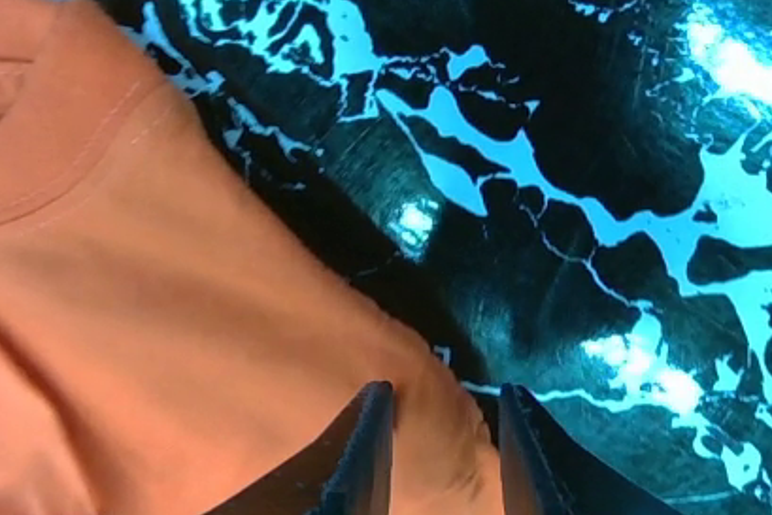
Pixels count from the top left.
(1) Check whether the orange cloth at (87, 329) sits less than 14 cm away from the jaw tips. True or false?
Solution: True.
